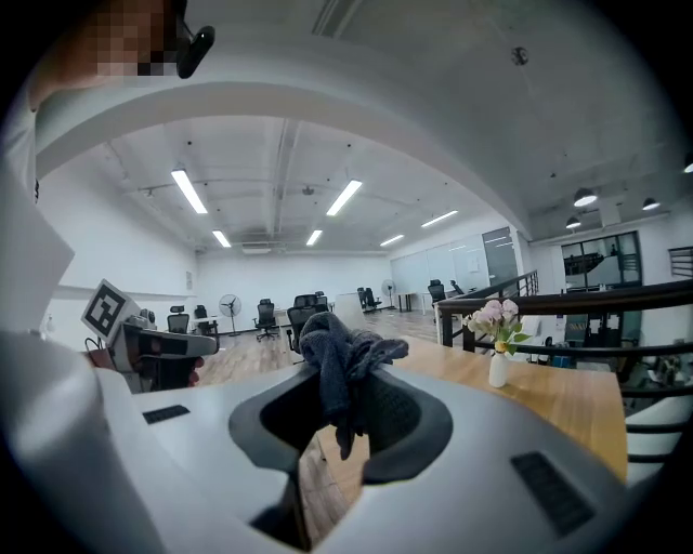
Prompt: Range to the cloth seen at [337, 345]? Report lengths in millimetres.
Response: 94 millimetres

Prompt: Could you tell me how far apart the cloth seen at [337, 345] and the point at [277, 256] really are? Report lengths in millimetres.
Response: 5627 millimetres

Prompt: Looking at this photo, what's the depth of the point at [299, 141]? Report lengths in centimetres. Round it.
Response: 207 centimetres

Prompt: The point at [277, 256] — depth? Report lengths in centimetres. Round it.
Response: 517 centimetres

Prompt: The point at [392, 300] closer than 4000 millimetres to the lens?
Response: No

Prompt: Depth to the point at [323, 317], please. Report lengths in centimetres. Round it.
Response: 11 centimetres

